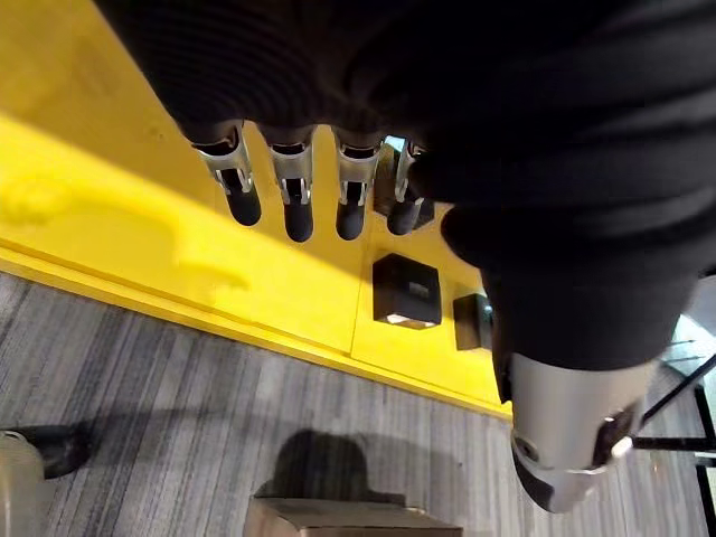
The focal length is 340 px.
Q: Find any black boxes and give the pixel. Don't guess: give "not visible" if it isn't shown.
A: (407, 291)
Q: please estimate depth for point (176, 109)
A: approx. 8.0 centimetres
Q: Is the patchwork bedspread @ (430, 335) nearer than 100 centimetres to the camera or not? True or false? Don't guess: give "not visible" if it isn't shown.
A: not visible
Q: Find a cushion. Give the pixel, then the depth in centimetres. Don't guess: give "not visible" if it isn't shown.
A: not visible
